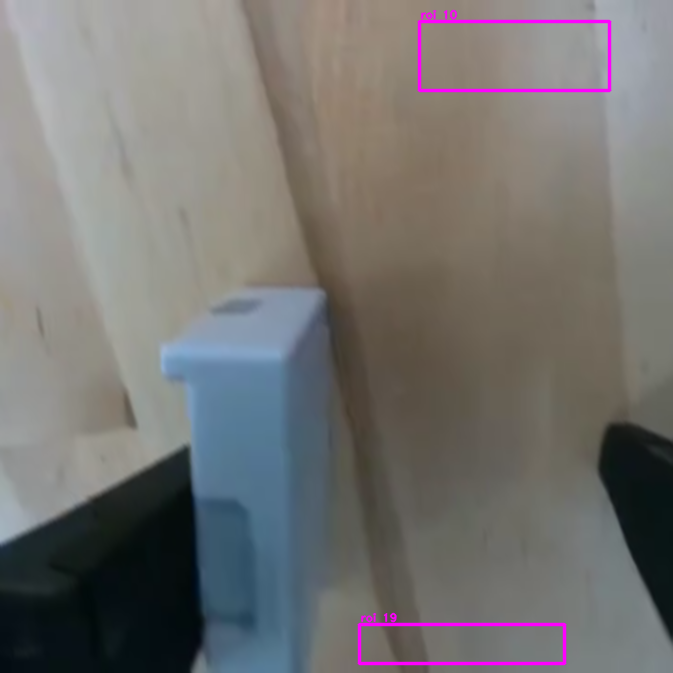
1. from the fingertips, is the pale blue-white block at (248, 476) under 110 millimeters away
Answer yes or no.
Yes
